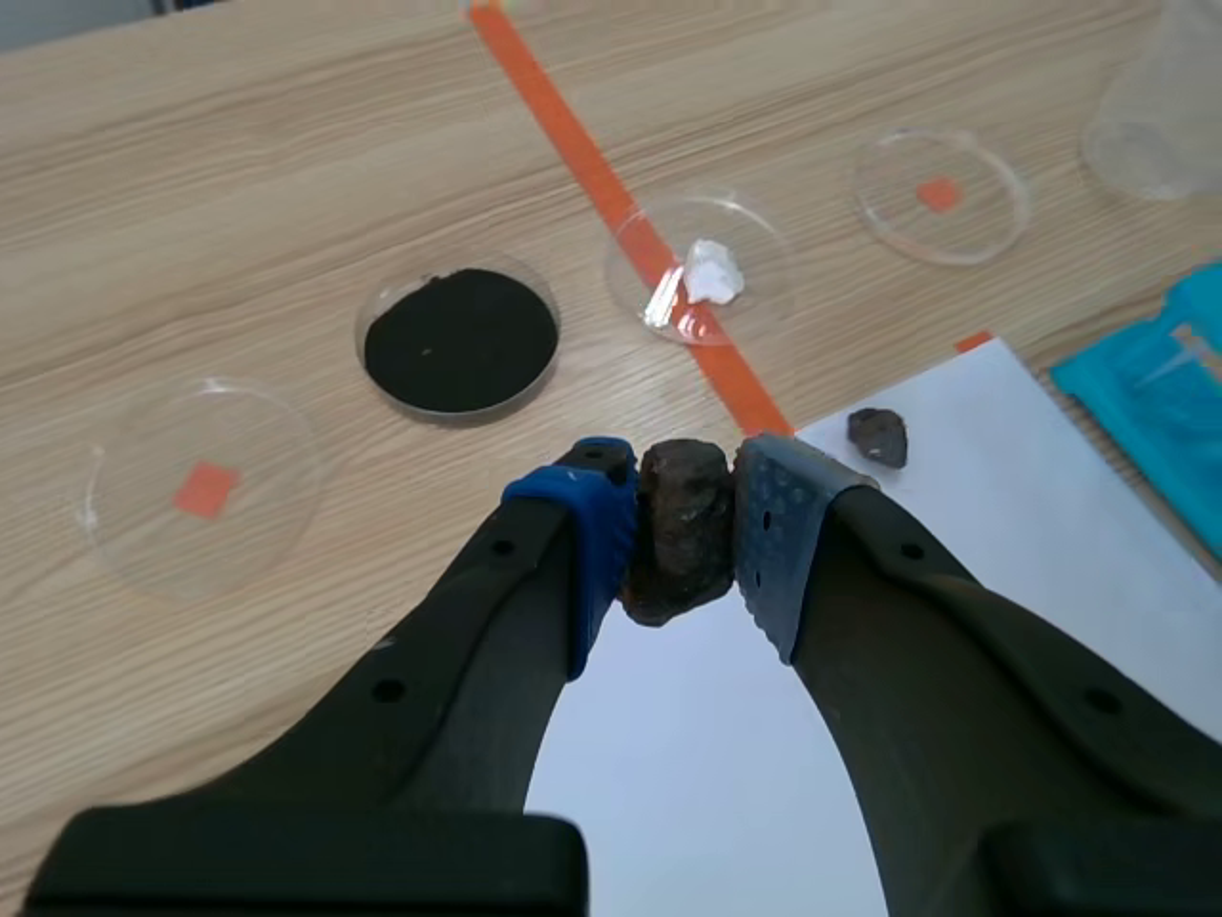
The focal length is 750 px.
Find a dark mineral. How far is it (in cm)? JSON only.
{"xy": [676, 547], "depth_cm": 13.2}
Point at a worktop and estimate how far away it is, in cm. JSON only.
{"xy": [228, 191], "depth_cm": 35.8}
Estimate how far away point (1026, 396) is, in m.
0.333
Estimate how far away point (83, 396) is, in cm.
30.6
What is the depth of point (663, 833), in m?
0.248
